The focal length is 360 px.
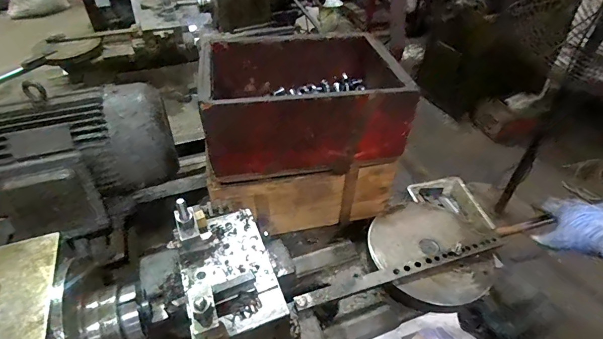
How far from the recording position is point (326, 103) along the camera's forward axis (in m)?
0.554

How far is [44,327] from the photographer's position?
1.033 feet

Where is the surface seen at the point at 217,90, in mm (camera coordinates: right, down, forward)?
(-173, -162, 744)

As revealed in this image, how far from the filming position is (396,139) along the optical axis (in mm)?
640

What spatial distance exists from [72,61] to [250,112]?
902 mm

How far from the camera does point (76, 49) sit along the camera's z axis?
1.149 meters

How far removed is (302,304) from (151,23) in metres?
0.993

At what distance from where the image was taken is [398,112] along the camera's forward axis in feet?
1.968

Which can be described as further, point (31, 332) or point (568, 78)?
point (568, 78)

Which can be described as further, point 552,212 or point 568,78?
point 568,78

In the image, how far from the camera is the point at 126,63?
123.5 centimetres

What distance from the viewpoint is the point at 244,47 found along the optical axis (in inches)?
28.15

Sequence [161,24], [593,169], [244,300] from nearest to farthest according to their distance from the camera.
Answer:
[244,300]
[161,24]
[593,169]

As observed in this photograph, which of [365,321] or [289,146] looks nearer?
[365,321]

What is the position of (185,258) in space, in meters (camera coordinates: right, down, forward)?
(-0.154, 0.118, 0.481)

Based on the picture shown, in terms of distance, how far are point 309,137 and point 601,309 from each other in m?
1.617

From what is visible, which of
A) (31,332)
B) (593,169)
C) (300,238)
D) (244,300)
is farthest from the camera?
(593,169)

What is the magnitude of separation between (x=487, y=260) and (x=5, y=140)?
762mm

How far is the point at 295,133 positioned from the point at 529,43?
1.935 metres

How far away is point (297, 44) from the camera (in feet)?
2.400

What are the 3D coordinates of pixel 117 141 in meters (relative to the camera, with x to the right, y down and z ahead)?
(-0.297, -0.045, 0.586)

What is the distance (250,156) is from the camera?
1.980 feet

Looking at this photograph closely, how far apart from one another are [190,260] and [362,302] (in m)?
0.259
